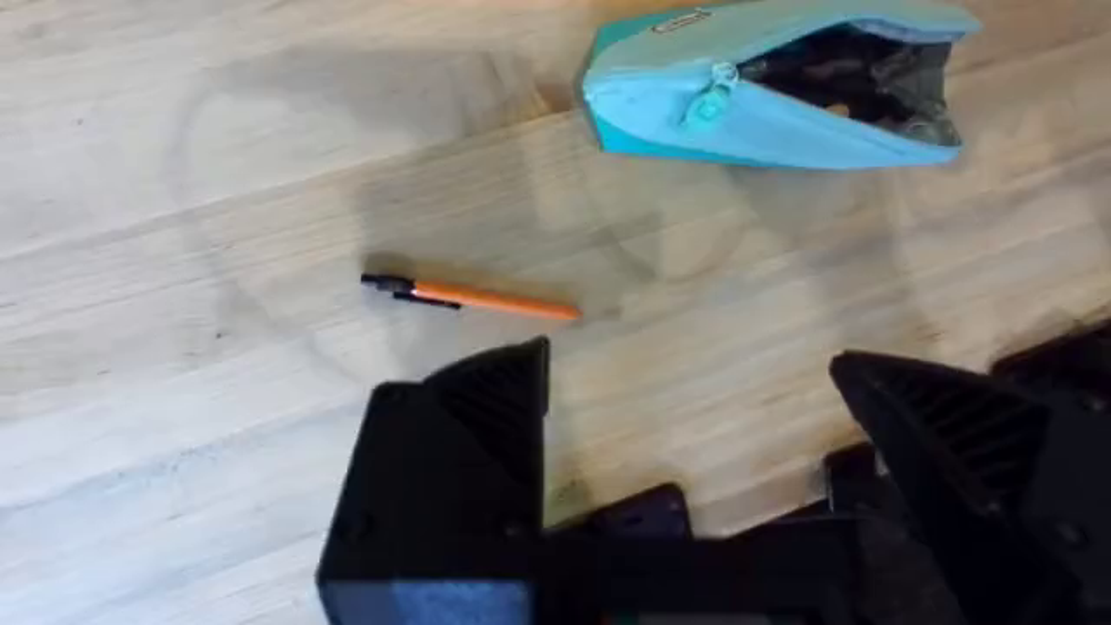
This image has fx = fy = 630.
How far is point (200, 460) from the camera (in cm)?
39.8
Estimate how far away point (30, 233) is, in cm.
34.6
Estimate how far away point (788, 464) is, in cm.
51.8
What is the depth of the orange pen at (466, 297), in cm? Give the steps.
Real span ≈ 14.4 cm
Endpoints: (362, 282), (580, 314)
Span in the image = √((580 - 362)² + (314 - 282)²) = 220 px
Distance = focal length · real span / span in the image = 630 · 14.4 / 220 = 41.2 cm
